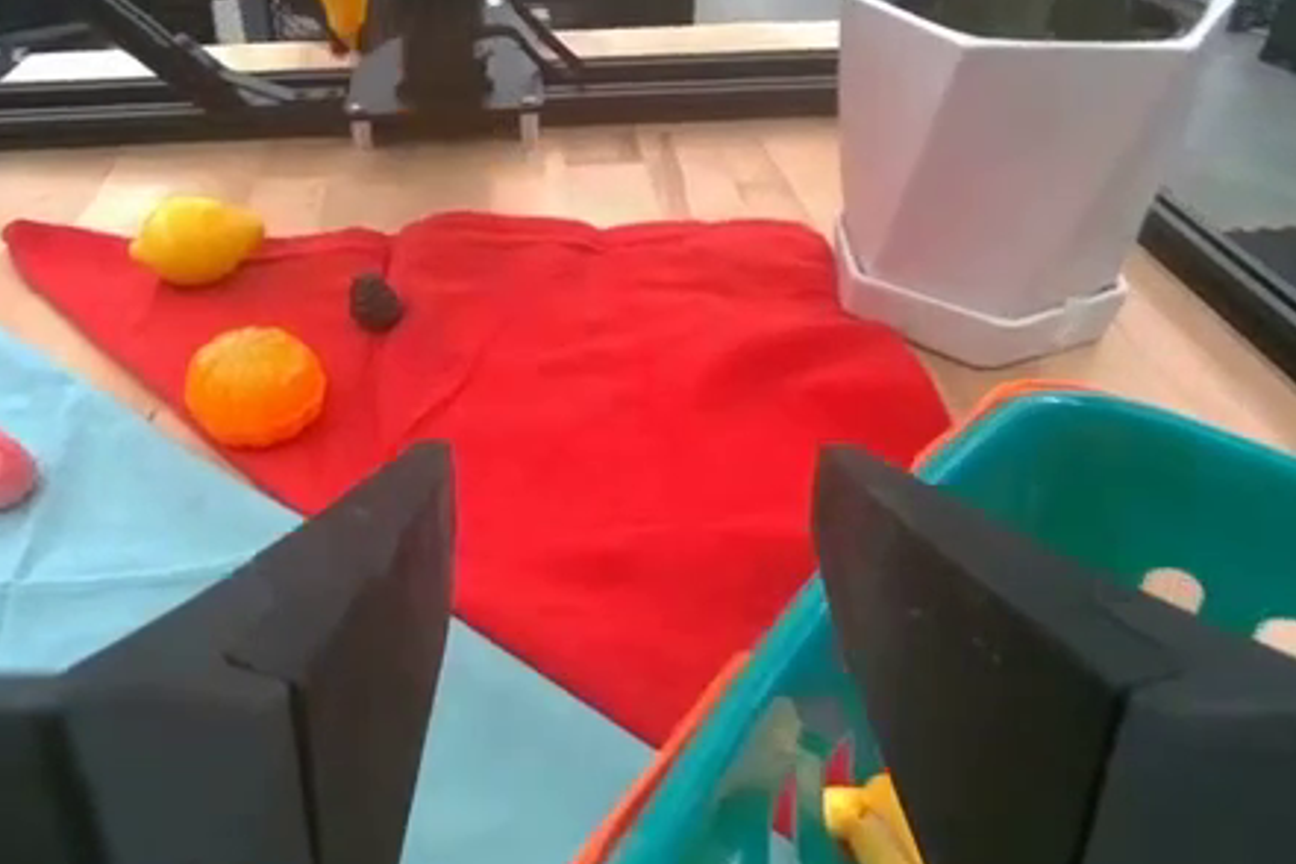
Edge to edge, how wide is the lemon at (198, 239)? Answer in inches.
1.8 inches, roughly.
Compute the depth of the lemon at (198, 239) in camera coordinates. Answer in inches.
Close to 18.0 inches.
